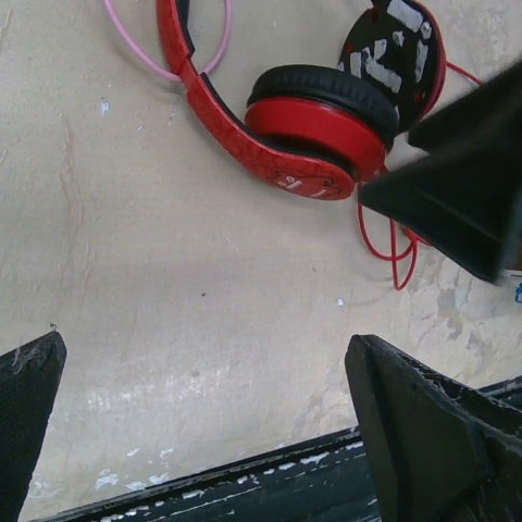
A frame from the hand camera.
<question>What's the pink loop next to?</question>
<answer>It's next to the headband of the red headphones, at the top of the photo.</answer>
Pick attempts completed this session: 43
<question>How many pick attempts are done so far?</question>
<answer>43 pick attempts</answer>
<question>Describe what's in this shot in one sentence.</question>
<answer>A pair of red and black headphones with a red cable lies on a worn, pale surface, with dark gripper parts around the edges of the view.</answer>
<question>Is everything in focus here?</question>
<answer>No, the dark gripper part on the right looks blurry, while the rest is reasonably clear.</answer>
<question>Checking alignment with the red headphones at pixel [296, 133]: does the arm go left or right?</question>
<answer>right</answer>
